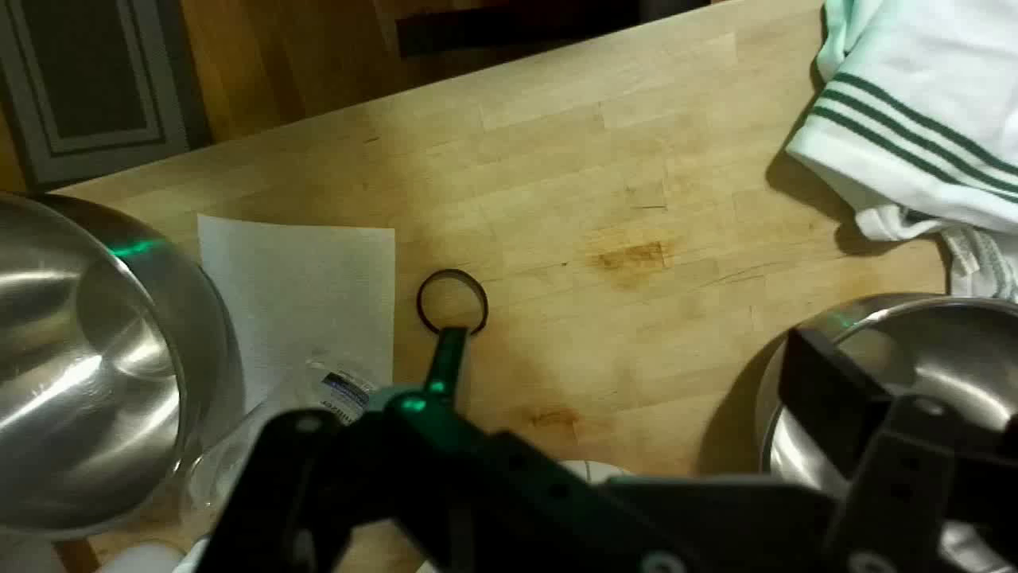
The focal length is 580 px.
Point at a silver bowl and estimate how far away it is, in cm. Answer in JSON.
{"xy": [111, 307], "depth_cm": 50.5}
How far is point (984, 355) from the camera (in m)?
0.414
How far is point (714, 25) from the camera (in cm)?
42.5
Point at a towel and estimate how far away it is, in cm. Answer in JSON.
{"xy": [907, 136], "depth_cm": 39.4}
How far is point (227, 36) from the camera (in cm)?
125.9
